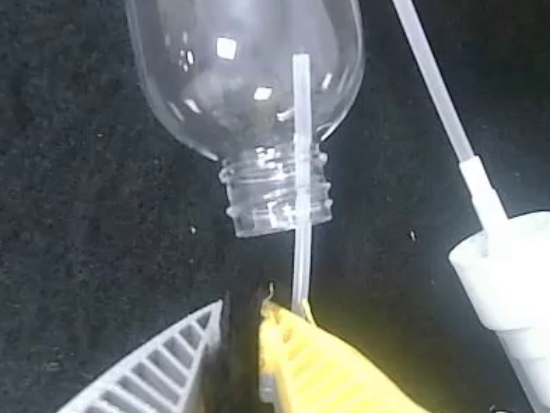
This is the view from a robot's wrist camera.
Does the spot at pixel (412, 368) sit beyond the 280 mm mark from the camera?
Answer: no
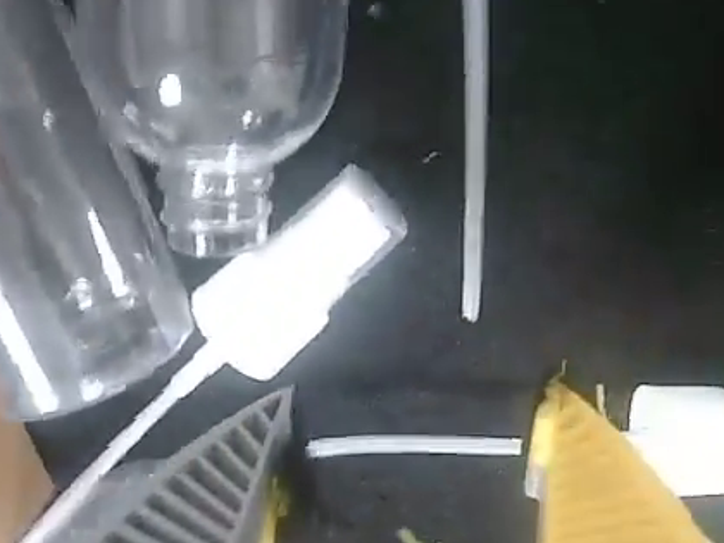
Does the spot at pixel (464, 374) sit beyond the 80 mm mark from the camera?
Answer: yes
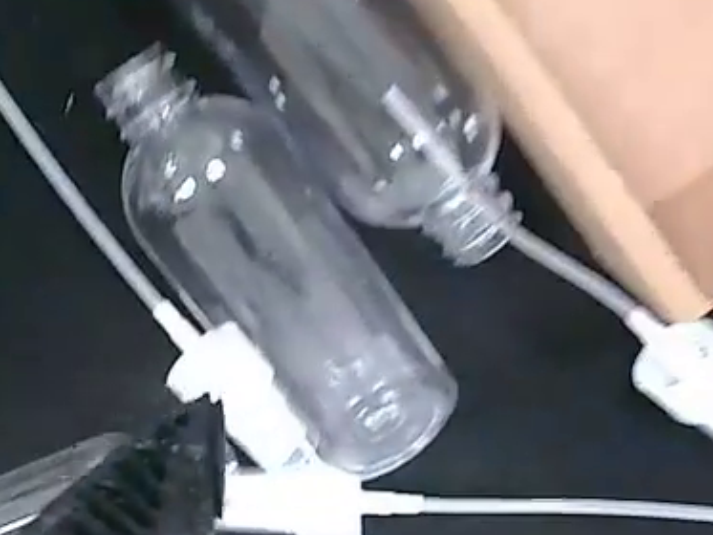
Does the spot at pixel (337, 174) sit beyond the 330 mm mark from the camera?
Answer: no
